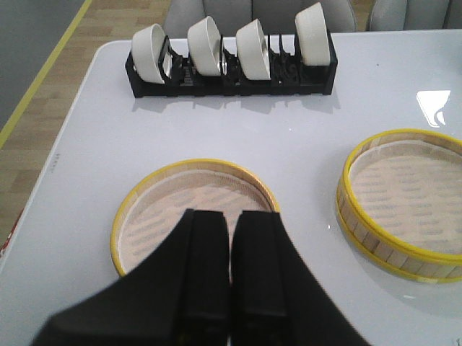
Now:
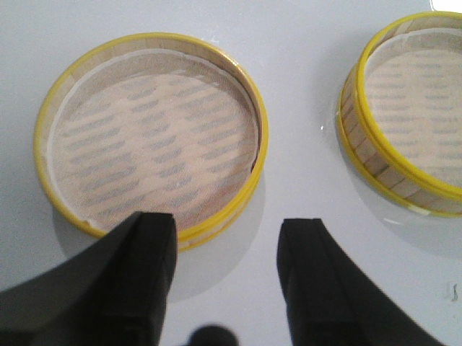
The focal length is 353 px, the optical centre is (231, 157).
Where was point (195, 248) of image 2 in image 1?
hidden
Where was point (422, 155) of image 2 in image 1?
[407, 233]
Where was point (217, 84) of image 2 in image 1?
[240, 191]
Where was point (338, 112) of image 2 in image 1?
[337, 208]
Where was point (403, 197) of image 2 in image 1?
[399, 268]
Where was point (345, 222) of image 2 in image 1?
[355, 295]
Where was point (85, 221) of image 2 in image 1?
hidden
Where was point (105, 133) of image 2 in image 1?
[158, 233]
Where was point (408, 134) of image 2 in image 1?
[393, 218]
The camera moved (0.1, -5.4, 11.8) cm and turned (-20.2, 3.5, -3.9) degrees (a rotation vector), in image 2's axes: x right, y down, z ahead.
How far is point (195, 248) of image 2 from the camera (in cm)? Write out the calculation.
Match in image 1: hidden, so can't triangulate
Depth by eye ≈ 36.1 cm
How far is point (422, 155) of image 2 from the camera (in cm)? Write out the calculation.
Match in image 1: (407, 233)
Lens distortion: small
Corrected for the turn = (407, 233) rotated by (20.2, -3.5, 3.9) degrees = (377, 117)
Disparity in x = 377 − 422 = -45 px
Pixels from centre = 377 − 231 = 146 px
Depth = (focal length × move right − pixels from centre × move ahead) / disparity = (353 × 0.1 − 146 × 11.8) / (-45) = (35.3 − 1722.8) / (-45) = -1687.5 / (-45) = 37.5 cm
